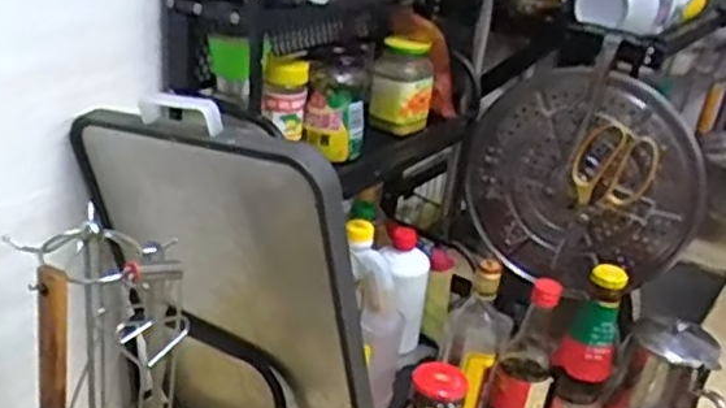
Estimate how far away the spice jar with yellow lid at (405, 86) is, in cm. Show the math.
Edge pixels: (407, 38), (396, 136)
True size ≈ 12.3 cm
Size in the image = √((407 − 396)² + (136 − 38)²) = 99 px
Focal length ≈ 820 px
Distance from the camera = focal length × true size ÷ size in the image = 820 × 12.3 ÷ 99 = 101.9 cm
